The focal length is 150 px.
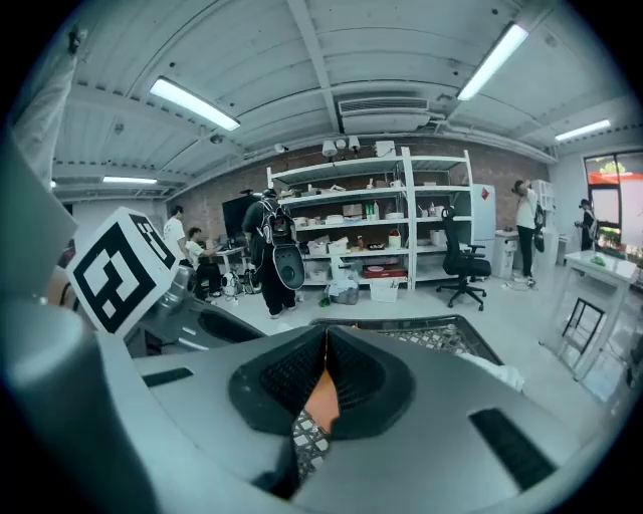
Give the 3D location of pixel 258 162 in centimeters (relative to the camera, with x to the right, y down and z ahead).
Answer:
(-140.3, -189.1, 274.2)

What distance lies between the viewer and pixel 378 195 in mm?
2256

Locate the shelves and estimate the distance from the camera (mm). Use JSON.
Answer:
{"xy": [402, 216], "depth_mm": 1941}

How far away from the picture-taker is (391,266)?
234.1cm

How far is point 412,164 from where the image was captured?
186.9 centimetres

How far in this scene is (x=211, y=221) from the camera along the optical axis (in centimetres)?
327.3

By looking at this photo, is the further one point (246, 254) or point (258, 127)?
point (246, 254)

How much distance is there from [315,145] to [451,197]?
2561 millimetres

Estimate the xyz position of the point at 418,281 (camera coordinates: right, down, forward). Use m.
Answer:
(1.498, 0.474, 2.208)

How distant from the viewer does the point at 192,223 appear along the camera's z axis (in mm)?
3454

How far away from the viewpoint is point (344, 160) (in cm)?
192.9

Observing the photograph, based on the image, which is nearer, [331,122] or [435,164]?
[435,164]

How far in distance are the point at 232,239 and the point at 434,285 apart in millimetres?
3762

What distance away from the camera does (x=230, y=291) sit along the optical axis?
96.71 inches

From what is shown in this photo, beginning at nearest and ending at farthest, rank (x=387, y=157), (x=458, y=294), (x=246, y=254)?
(x=458, y=294) → (x=387, y=157) → (x=246, y=254)

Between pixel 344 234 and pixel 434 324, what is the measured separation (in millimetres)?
2230

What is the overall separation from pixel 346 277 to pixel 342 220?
811 mm

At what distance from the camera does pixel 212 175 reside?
2.901 metres
